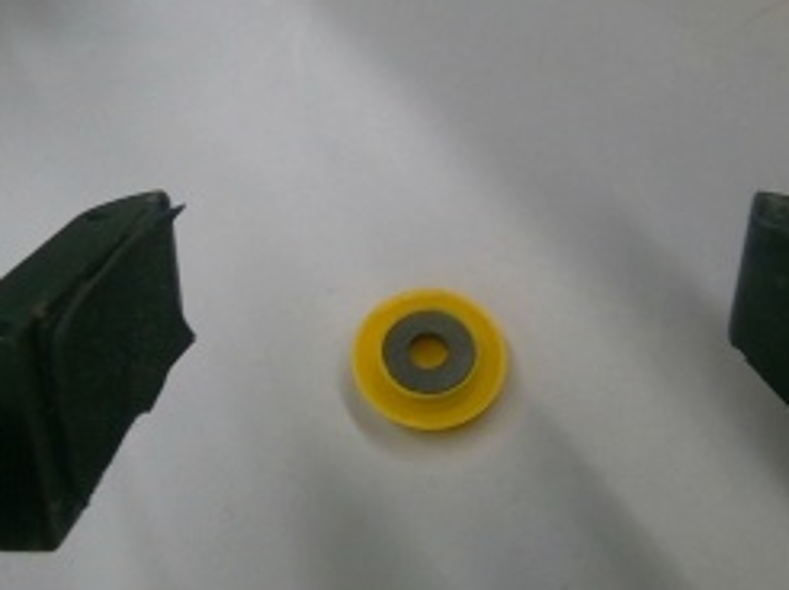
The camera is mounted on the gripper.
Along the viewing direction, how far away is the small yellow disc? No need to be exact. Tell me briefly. About 0.14 m from the camera.
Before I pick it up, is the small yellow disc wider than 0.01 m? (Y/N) Y
